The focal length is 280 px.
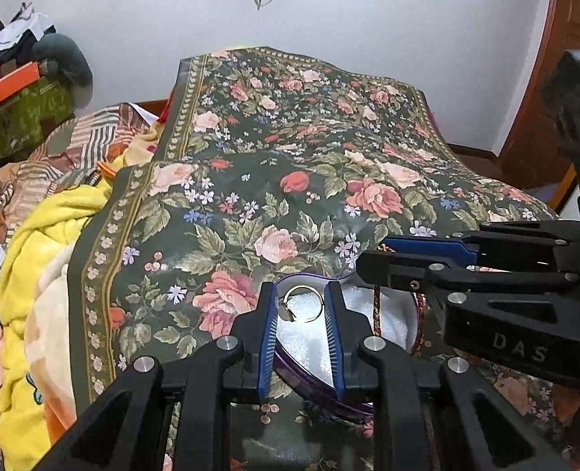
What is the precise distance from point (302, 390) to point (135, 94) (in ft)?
5.36

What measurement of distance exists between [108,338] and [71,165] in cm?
74.3

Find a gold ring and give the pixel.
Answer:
(304, 304)

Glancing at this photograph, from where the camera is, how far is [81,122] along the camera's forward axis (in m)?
0.72

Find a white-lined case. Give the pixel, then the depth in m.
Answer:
(302, 346), 0.150 m

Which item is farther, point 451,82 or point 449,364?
point 451,82

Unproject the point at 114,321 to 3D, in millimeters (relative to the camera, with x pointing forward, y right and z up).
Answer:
(163, -127, -63)

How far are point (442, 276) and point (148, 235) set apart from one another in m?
0.21

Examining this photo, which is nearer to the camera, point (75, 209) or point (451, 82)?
point (75, 209)

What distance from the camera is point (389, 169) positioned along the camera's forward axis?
0.997 ft

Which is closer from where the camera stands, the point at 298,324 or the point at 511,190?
the point at 298,324

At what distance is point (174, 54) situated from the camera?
111.6 cm

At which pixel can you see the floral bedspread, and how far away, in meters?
[302,184], 0.259 meters

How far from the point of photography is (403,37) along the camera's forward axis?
3.850ft

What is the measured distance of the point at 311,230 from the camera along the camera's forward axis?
0.764 feet

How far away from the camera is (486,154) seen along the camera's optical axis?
1863 millimetres

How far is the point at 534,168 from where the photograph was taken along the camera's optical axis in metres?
1.39

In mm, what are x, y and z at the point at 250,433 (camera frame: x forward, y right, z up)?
(124, -24, -111)

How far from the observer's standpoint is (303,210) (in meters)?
0.24

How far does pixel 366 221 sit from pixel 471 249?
0.387 ft
